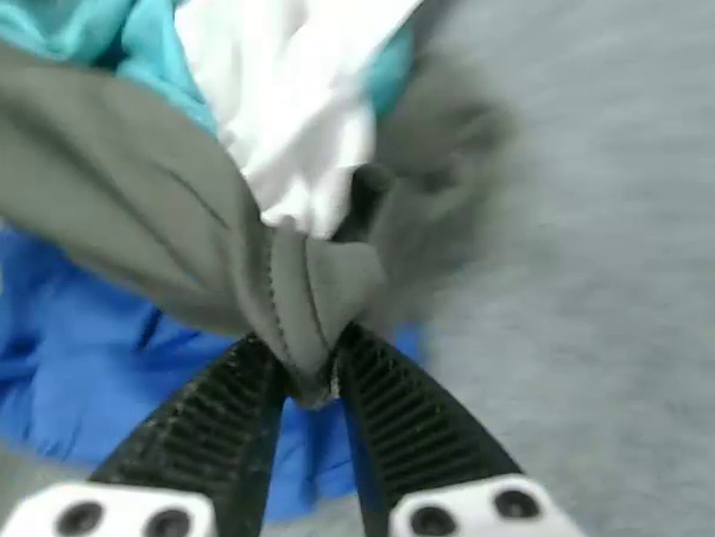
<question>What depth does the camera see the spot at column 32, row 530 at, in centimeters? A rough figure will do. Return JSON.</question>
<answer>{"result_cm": 7}</answer>
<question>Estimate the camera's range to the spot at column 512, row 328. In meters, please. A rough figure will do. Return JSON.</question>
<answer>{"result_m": 0.30}</answer>
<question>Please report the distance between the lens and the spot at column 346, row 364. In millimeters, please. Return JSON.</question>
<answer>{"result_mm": 117}</answer>
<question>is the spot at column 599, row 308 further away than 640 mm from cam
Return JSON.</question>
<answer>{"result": false}</answer>
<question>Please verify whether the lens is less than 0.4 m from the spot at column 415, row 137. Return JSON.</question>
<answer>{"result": true}</answer>
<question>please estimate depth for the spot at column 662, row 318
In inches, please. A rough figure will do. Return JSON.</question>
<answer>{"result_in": 12}</answer>
